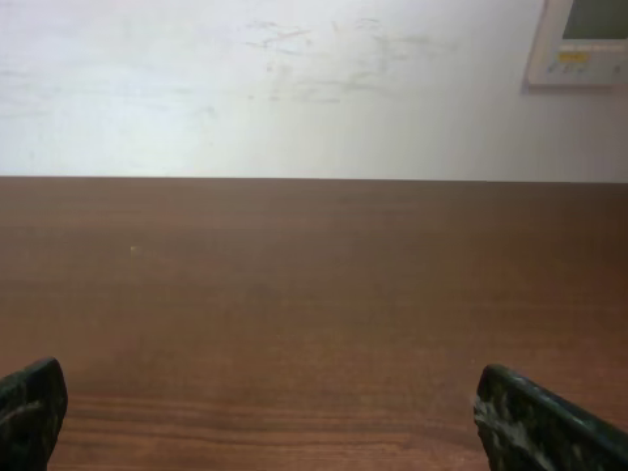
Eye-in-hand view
* **camera-to-pixel 83,207 distance:** 52cm.
* **pixel 225,145 depth (from camera):** 60cm.
* **camera depth of pixel 620,330:** 38cm.
* **dist pixel 607,309 to pixel 225,145:** 47cm.
* **pixel 620,330 distance from pixel 441,122:** 33cm.
* **pixel 607,309 range from camera:** 41cm.
* **lens-to-pixel 140,80 distance:** 54cm.
